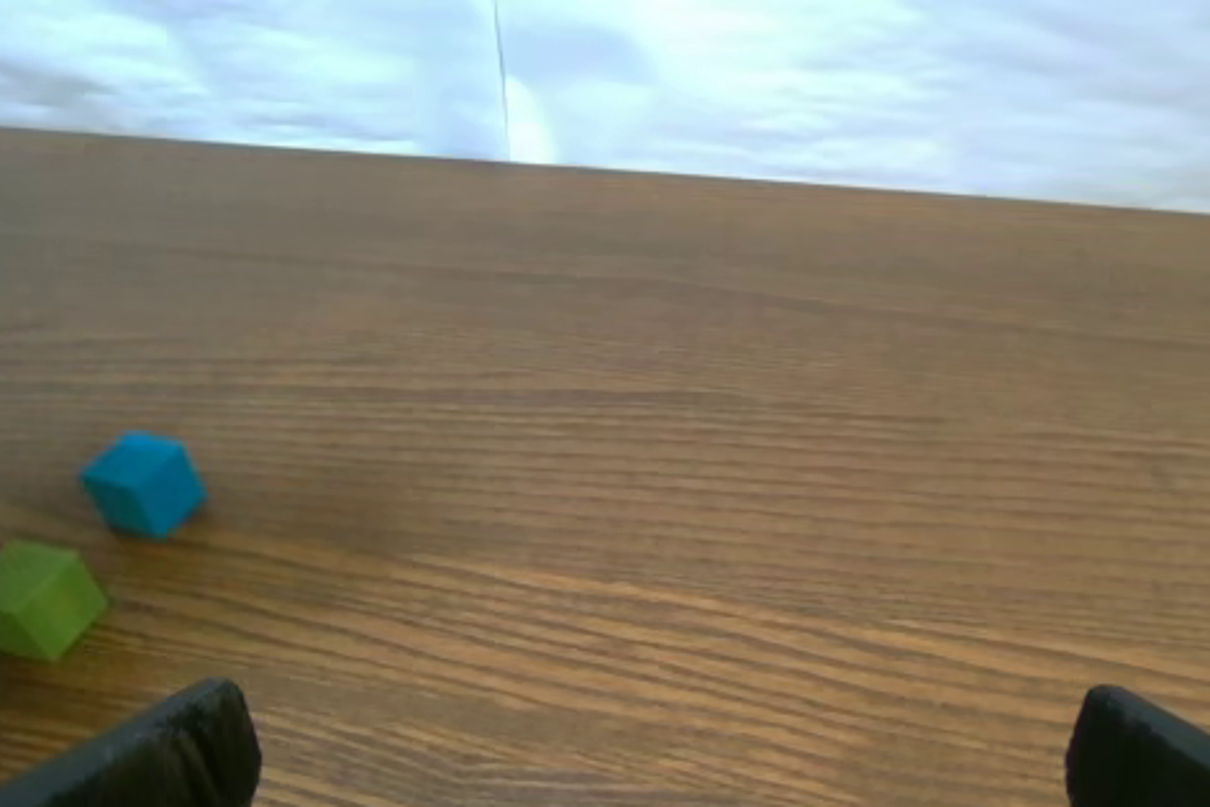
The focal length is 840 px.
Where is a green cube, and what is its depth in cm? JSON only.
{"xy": [29, 600], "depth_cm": 26.0}
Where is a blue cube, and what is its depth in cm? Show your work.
Location: (142, 485)
Edge pixels: (110, 446), (181, 524)
Span in pixels = √((181 − 110)² + (524 − 446)²) = 105 px
Physical span ≈ 3.8 cm
Distance = focal length × physical span ÷ span in pixels = 840 × 3.8 ÷ 105 = 30.4 cm
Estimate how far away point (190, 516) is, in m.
0.325
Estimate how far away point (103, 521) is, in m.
0.323
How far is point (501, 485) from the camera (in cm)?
33.8
